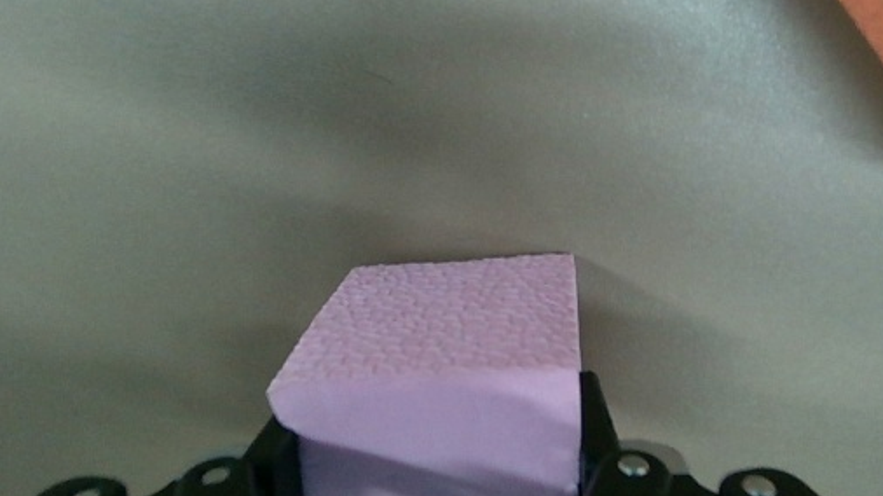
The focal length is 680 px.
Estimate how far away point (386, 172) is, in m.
0.17
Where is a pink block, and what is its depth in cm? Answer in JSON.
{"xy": [428, 388], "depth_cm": 11.9}
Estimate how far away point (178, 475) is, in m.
0.20
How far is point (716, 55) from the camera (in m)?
0.16
